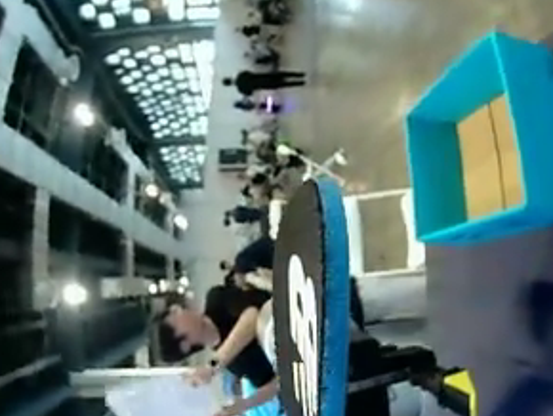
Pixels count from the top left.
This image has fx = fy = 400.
Tell me: the point at [46, 170] or the point at [266, 67], which is nearer the camera?
The point at [46, 170] is nearer.
Tell me how far into the scene the point at [464, 247] sits, measured from the camera. Round it.
The point at [464, 247] sits about 3 ft away.
What's the camera's distance to the point at [121, 359]? Round it.
About 22 ft from the camera.
Depth to the point at [77, 344], please. Round it.
That's 19 ft.
Along the viewing direction, how far away is the point at [69, 306]? Round it.
The point at [69, 306] sits about 19 ft away.
Not the pixel distance, the real one: how far is the point at [77, 344] from the point at [464, 247]? Round it.
~22 ft
Check whether the distance from the camera to the point at [286, 77] is below 10 ft.
No
Say how far the point at [46, 170] is from the point at [69, 306]. Round it.
Looks like 7 ft.
